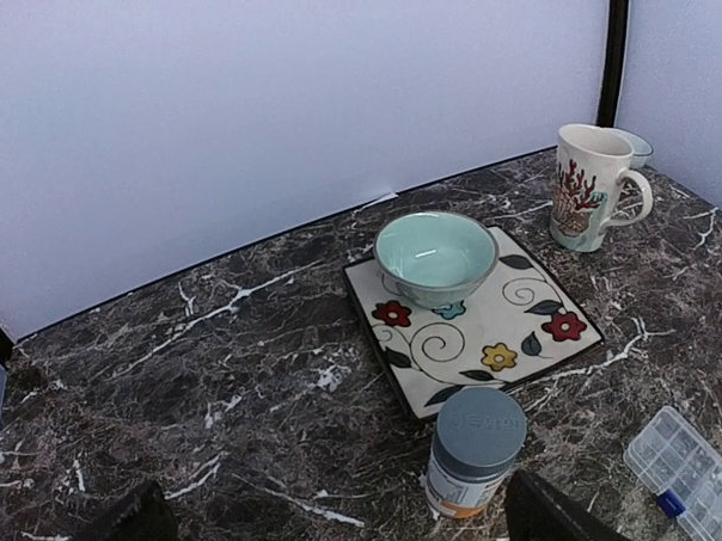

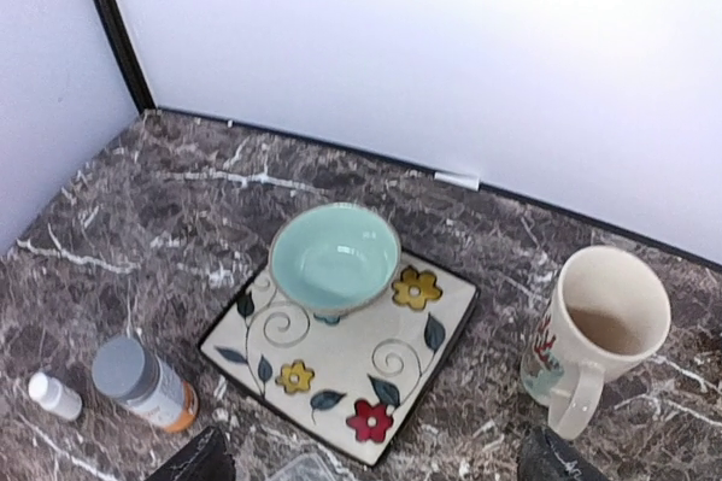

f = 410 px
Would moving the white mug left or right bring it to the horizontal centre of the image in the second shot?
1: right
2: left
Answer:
2
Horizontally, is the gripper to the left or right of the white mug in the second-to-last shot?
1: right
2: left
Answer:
2
